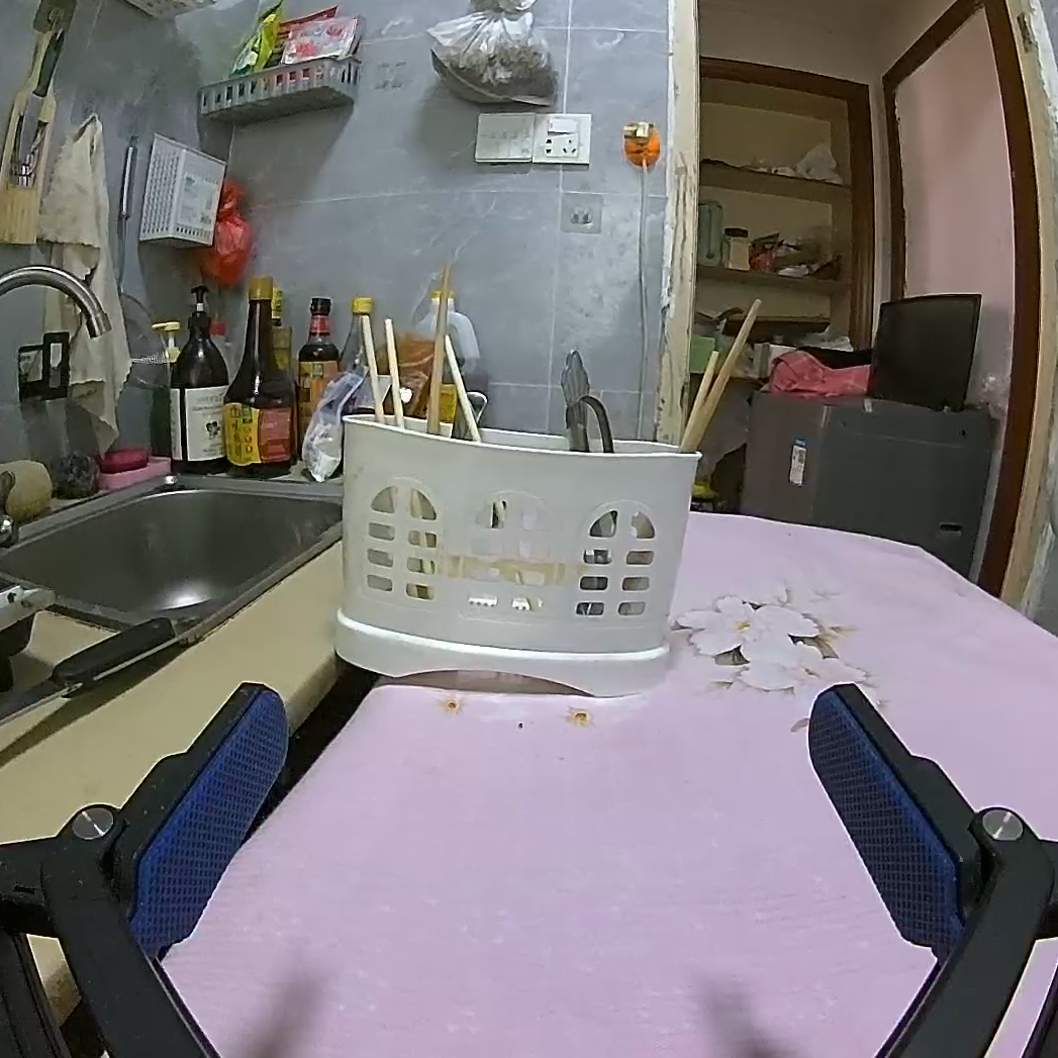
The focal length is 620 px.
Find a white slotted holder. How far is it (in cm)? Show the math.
Location: (518, 554)
Edge pixels: (344, 543), (676, 573)
Size in pixels = √((676 - 344)² + (573 - 543)²) = 333 px
Real size ≈ 17.4 cm
Distance from the camera = focal length · real size / size in pixels = 620 · 17.4 / 333 = 32.4 cm
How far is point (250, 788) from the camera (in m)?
0.09
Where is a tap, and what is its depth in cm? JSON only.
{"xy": [35, 276], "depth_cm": 37.9}
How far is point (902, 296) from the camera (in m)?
1.72
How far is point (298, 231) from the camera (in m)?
0.88
